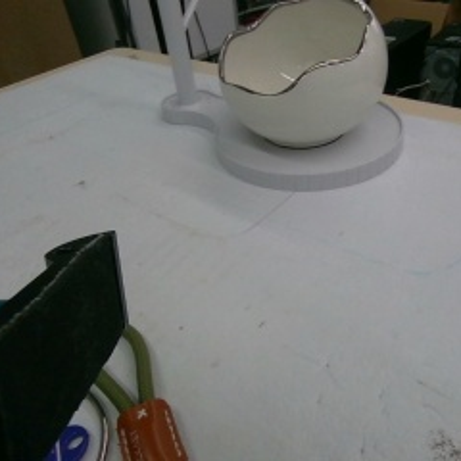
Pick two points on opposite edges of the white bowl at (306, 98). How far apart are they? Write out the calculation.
Physical size ≈ 12.9 cm
Opposite edges: (219, 73), (385, 73)
Size in the image = 385 - 219 = 166 px
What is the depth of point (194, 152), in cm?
38.2
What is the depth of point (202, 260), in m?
0.270
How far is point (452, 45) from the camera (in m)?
1.522
